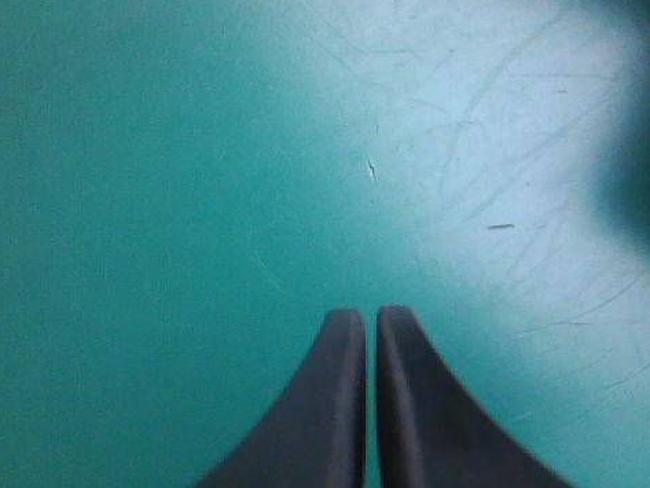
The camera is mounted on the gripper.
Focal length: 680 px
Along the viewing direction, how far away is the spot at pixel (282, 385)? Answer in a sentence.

Relative to the camera, the spot at pixel (282, 385) sits at a depth of 10.0 inches.

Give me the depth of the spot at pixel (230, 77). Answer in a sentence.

The spot at pixel (230, 77) has a depth from the camera of 10.6 inches.

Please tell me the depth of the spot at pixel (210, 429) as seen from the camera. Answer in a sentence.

The distance between the camera and the spot at pixel (210, 429) comes out to 10.1 inches.

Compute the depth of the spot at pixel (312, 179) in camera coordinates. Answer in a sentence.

Along the camera's viewing axis, the spot at pixel (312, 179) is 10.1 inches out.

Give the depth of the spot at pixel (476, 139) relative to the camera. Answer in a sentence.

From where the picture was taken, the spot at pixel (476, 139) is about 9.7 inches away.

